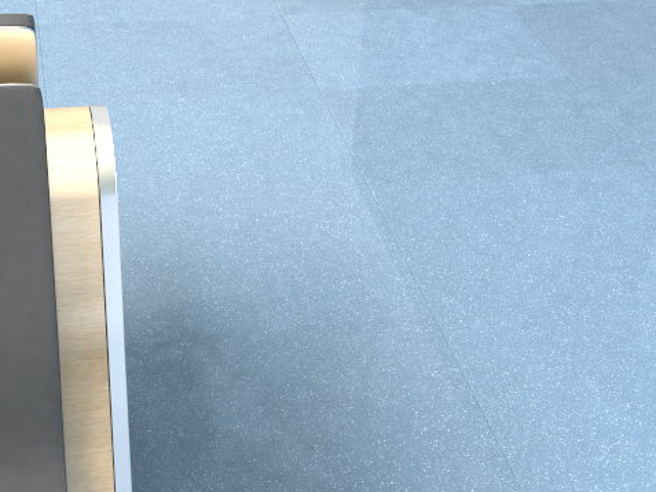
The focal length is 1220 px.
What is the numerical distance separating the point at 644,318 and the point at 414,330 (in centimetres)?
50

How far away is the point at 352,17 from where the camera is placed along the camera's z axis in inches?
147

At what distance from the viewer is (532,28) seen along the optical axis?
3766 millimetres

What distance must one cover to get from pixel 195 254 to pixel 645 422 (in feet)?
3.26

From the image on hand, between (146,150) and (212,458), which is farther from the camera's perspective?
(146,150)

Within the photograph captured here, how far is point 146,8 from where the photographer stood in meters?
3.68

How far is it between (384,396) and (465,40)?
1.62 m

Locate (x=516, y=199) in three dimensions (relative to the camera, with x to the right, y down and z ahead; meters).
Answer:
(0.45, -0.11, 2.95)

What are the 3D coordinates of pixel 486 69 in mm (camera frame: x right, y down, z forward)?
(457, -511, 3510)

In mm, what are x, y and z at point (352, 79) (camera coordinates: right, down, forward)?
(70, -469, 3403)

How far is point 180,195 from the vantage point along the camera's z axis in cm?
286

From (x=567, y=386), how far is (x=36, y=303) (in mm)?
1268

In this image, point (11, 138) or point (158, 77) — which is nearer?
point (11, 138)

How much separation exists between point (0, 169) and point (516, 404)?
1.26m

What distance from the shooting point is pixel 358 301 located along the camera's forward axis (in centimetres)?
258

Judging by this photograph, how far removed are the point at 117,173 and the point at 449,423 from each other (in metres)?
1.08

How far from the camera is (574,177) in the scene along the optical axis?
3.05 metres

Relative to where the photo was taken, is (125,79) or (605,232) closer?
(605,232)

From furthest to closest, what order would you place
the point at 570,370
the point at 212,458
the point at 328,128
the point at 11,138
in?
1. the point at 328,128
2. the point at 570,370
3. the point at 212,458
4. the point at 11,138

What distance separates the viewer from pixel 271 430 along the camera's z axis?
225cm

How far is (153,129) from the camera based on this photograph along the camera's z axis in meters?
3.09

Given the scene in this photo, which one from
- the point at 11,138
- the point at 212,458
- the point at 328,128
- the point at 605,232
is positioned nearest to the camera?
the point at 11,138

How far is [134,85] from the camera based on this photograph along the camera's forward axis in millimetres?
3277
